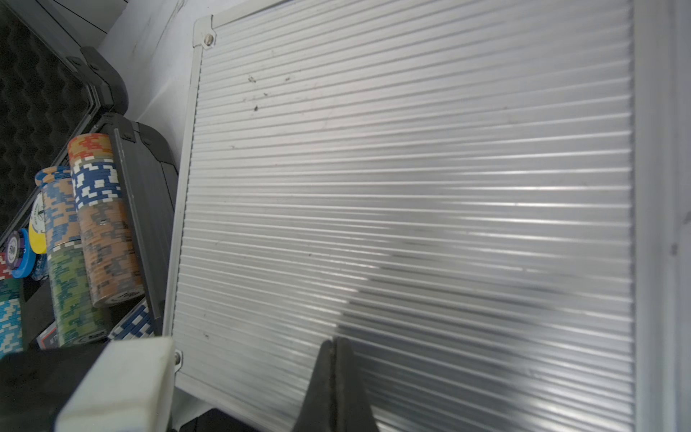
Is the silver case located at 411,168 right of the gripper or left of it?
right

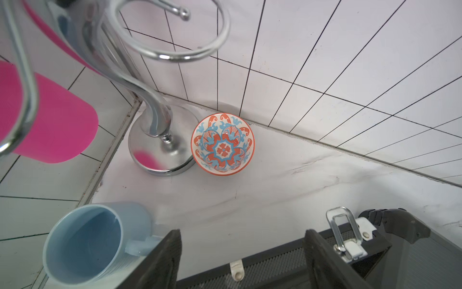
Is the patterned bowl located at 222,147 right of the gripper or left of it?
left

